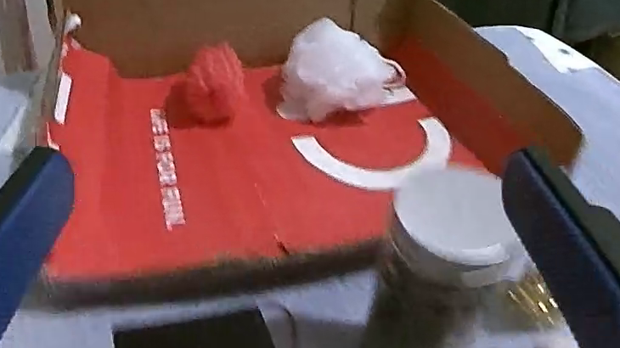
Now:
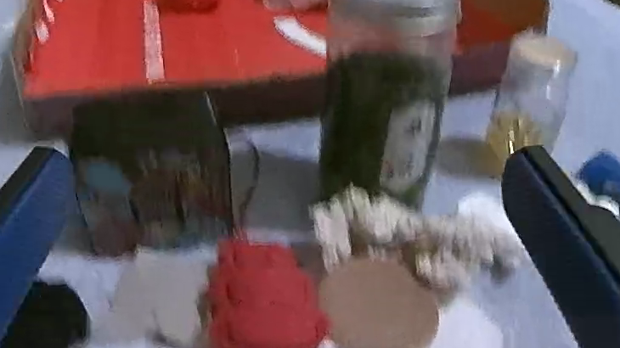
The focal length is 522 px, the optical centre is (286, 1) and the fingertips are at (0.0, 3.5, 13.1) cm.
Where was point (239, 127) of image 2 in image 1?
[271, 293]
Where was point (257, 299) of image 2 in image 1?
out of view
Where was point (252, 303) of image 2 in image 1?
out of view
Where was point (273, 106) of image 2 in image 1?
[304, 268]
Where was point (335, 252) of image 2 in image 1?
out of view
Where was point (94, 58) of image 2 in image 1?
[104, 190]
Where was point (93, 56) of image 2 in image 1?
[102, 186]
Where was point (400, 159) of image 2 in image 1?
out of view
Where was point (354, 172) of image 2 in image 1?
out of view
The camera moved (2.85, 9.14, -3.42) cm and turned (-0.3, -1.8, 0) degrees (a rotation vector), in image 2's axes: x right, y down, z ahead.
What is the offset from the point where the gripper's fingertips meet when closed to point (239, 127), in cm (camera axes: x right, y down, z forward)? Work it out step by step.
Match in image 1: (271, 293)
Lens distortion: too large to triangulate
Depth by eye ≈ 31.3 cm
Right of the camera ≈ -2.9 cm
Down from the camera ≈ 7.7 cm
From the fingertips = (right, down, depth) - fingertips = (-2.9, 7.7, 31.3) - (0.0, 3.5, 13.1) = (-2.9, 4.2, 18.2) cm
Is that point where the fingertips would close? no
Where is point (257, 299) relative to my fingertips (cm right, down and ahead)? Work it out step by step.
Match in image 1: out of view, so can't triangulate
Depth by eye ≈ 17.2 cm
Right of the camera ≈ -1.1 cm
Down from the camera ≈ 11.1 cm
From the fingertips = (right, down, depth) - fingertips = (-1.1, 11.1, 17.2) - (0.0, 3.5, 13.1) = (-1.1, 7.6, 4.1) cm
Is that point where the fingertips would close? no
